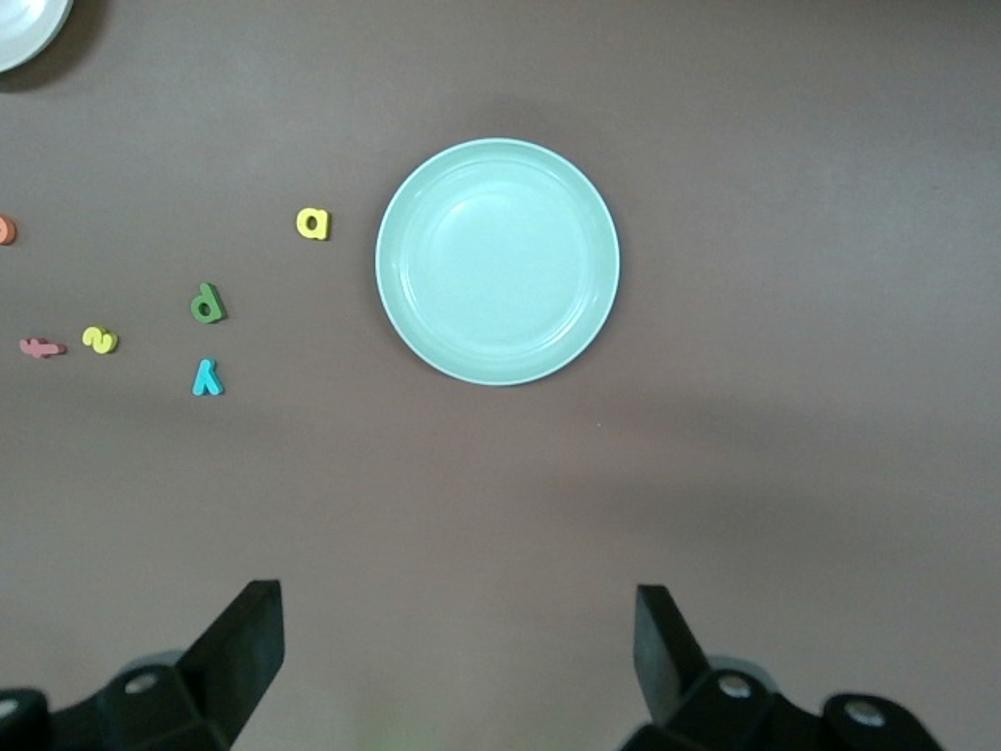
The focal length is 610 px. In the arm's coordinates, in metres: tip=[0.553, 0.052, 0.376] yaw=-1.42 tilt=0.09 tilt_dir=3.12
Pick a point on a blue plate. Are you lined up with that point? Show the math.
Blue plate: pixel (498, 243)
Where the gripper would land: (494, 362)
Offset right in the picture ≈ 0.004 m
Offset up in the picture ≈ 0.101 m
Picture right, in the arm's axes = (cos(yaw), sin(yaw)) = (cos(-1.42), sin(-1.42)) = (0.150, -0.989)
Picture up, in the arm's axes = (-sin(yaw), cos(yaw)) = (0.989, 0.150)
Move = offset right * picture right + offset up * picture up = 0.004 * (0.150, -0.989) + 0.101 * (0.989, 0.150) = (0.100, 0.011) m
New position = tip + move = (0.553, 0.052) + (0.100, 0.011) = (0.653, 0.063) m
Length of the move = sqrt(0.100^2 + 0.011^2) = 0.101 m
Lined up (within 0.02 m)? 0.101 >= 0.02, so no
